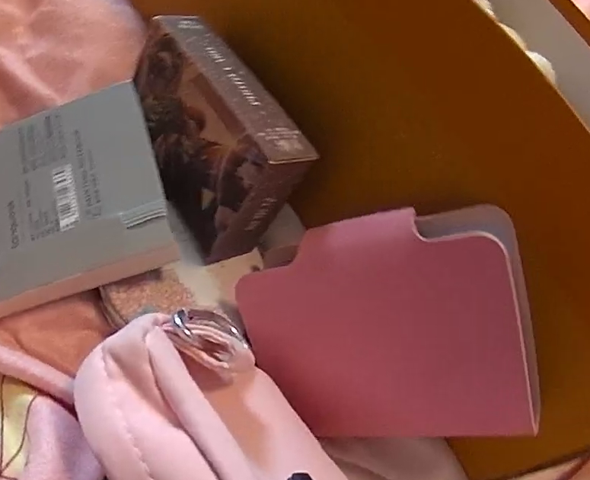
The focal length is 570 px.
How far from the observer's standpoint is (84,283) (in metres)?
0.19

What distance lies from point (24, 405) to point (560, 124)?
192 millimetres

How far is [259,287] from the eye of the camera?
211mm

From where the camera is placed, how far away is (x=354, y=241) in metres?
0.19

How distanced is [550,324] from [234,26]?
0.560 ft

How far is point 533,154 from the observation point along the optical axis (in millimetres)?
165

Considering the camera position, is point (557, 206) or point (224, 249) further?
point (224, 249)

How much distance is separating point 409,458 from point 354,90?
0.465 ft

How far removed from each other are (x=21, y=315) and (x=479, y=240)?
16.1 centimetres

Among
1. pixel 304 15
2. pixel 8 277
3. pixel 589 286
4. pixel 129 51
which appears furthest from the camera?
pixel 129 51

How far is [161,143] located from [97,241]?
0.06 m

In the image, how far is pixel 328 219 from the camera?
0.759ft

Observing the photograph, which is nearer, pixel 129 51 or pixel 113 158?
pixel 113 158

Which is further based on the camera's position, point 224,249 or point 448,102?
point 224,249

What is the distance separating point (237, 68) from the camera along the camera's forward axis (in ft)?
0.71

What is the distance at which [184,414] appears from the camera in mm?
115

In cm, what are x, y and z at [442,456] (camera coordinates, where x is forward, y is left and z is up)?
(21.4, -6.2, -8.4)

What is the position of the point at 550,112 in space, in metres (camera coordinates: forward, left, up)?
(0.158, -0.078, 0.041)

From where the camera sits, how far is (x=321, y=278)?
196 mm

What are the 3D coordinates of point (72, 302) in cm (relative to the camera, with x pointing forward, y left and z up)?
(20.2, 8.3, -2.2)

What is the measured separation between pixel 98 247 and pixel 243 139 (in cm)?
6.3

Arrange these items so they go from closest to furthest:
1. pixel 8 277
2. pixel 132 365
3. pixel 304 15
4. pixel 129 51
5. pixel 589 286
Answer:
pixel 132 365
pixel 589 286
pixel 8 277
pixel 304 15
pixel 129 51

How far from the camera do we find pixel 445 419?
7.12 inches
